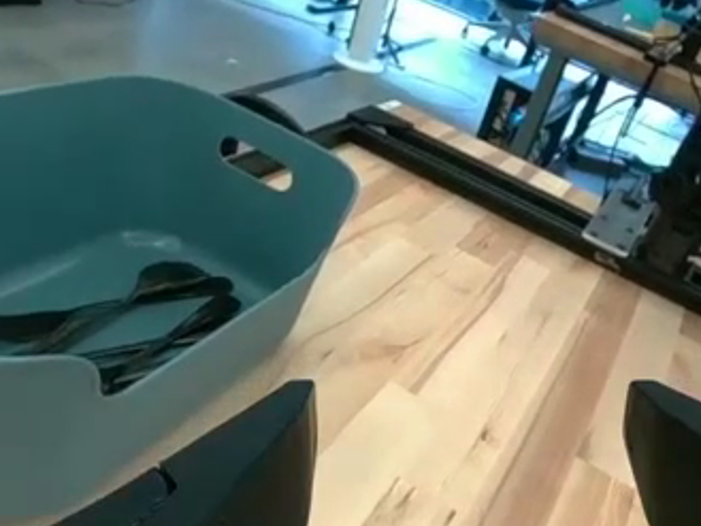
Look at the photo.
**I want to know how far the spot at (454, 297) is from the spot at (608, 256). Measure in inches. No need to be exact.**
Estimated: 8in.

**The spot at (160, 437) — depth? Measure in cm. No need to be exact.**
About 37cm from the camera.

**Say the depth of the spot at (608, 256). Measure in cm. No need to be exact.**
The depth is 68cm.

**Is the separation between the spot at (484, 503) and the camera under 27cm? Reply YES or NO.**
NO.

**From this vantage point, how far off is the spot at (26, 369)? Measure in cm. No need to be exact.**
Somewhere near 24cm.

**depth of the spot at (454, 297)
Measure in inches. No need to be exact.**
Roughly 22in.

